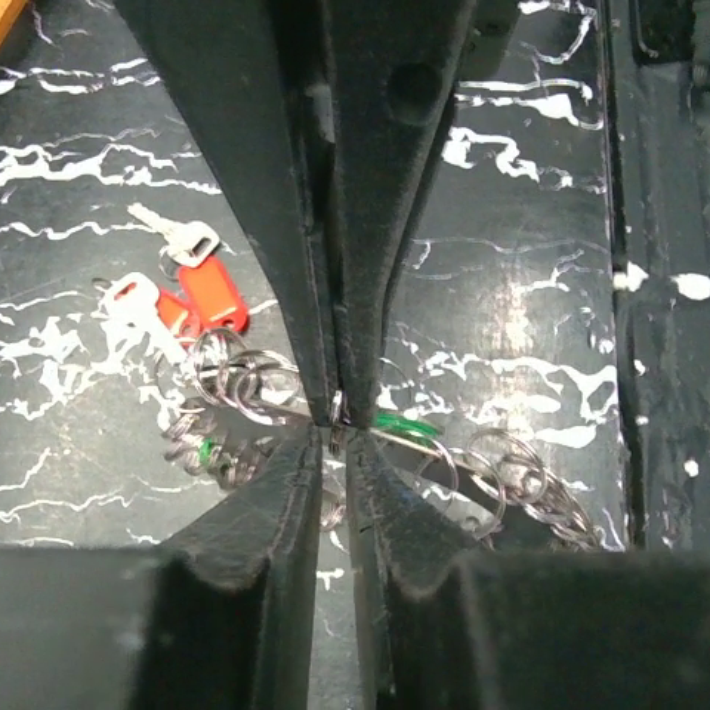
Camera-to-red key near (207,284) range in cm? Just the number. 31.7
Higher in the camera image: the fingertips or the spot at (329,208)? the spot at (329,208)
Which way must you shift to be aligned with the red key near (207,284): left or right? left
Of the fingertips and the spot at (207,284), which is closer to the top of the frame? the spot at (207,284)
